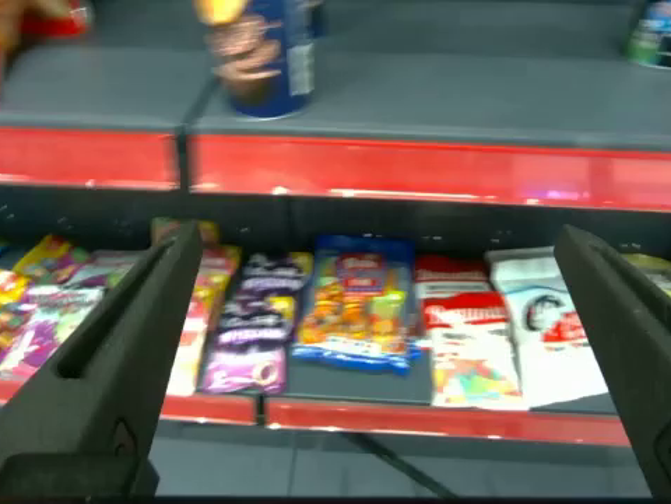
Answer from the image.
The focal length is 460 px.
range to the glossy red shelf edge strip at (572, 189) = 31 centimetres.
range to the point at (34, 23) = 46 centimetres.
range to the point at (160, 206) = 79 centimetres.
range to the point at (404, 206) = 73 centimetres.
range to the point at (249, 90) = 32 centimetres.
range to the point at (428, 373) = 63 centimetres.
